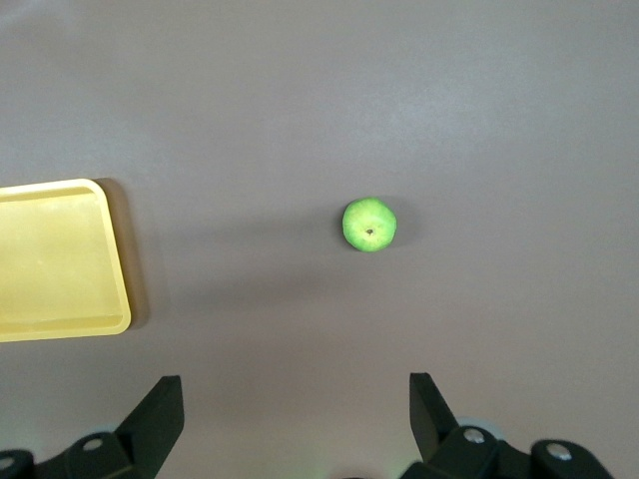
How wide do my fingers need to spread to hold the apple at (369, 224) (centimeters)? 7.6
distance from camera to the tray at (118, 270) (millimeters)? 625
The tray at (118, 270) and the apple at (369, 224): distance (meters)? 0.414
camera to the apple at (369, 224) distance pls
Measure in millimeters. 531
